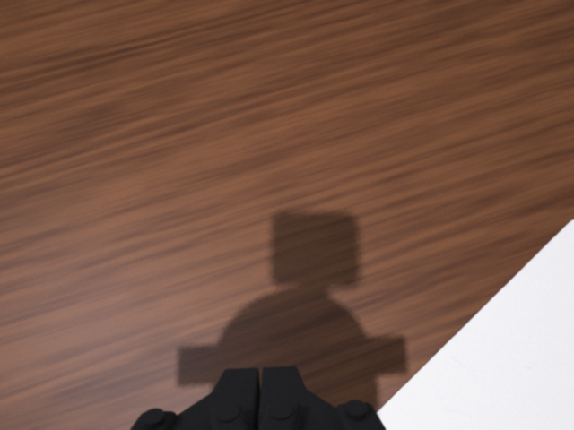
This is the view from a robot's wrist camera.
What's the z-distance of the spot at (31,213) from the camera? roughly 28.1 cm
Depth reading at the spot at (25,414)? roughly 23.9 cm
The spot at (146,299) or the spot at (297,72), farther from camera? the spot at (297,72)
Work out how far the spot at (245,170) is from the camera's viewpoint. roughly 29.2 cm
